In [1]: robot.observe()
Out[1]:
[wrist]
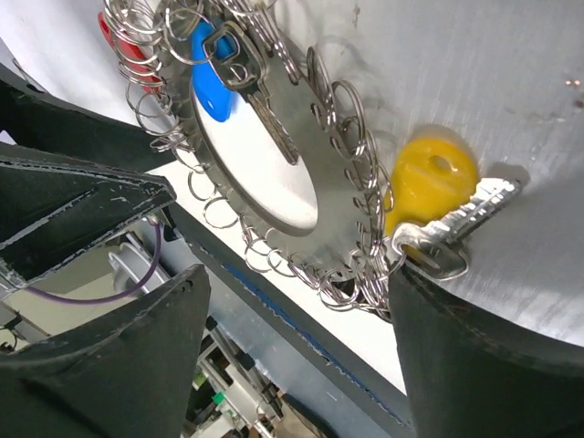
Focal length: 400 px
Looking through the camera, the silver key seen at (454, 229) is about 11 centimetres away.
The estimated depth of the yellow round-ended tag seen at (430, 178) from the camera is 11 centimetres.
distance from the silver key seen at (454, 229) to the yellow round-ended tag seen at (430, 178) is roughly 2 centimetres
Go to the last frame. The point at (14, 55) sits 54 centimetres from the camera.
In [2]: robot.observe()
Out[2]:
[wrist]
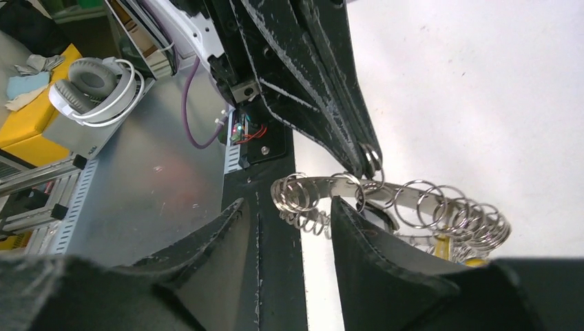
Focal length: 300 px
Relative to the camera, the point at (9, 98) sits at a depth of 204 centimetres.
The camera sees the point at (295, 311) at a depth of 35 centimetres.
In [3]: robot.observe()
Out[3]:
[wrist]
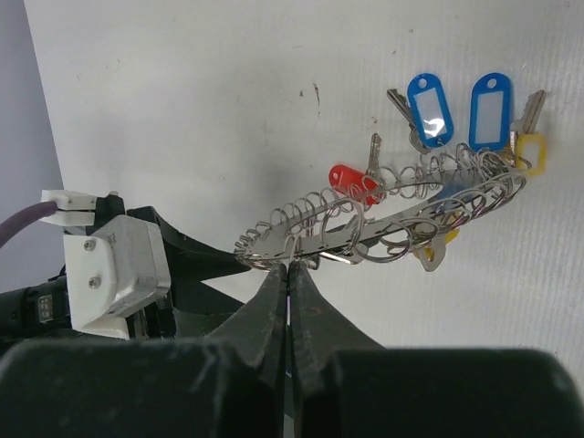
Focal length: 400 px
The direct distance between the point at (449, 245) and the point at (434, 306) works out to 5 centimetres.
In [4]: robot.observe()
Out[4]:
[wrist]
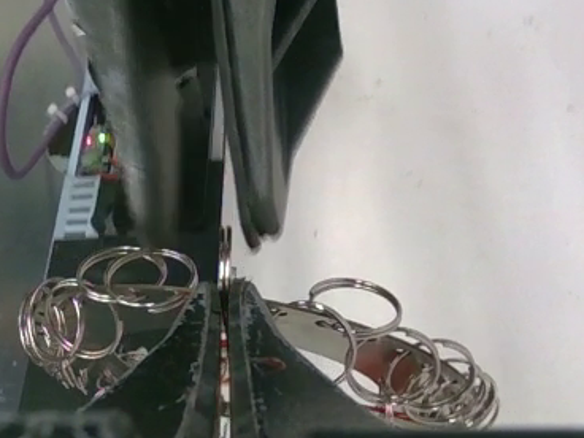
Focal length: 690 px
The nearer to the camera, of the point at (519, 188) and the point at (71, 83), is the point at (519, 188).
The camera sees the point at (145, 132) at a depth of 15 centimetres.
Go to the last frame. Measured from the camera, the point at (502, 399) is 42 centimetres away.
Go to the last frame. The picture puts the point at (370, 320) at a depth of 45 centimetres.
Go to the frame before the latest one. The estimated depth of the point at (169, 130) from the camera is 46 centimetres.
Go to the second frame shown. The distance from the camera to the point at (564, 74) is 38 centimetres.
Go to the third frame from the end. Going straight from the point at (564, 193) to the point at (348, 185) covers 31 centimetres.
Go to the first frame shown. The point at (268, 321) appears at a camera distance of 41 centimetres.
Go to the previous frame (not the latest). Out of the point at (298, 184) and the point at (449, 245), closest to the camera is the point at (449, 245).
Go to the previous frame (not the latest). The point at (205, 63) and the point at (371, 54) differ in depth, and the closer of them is the point at (371, 54).
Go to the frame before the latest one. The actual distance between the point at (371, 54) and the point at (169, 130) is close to 27 centimetres.
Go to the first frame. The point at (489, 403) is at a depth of 7 centimetres.
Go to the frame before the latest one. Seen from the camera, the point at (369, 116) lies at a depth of 29 centimetres.
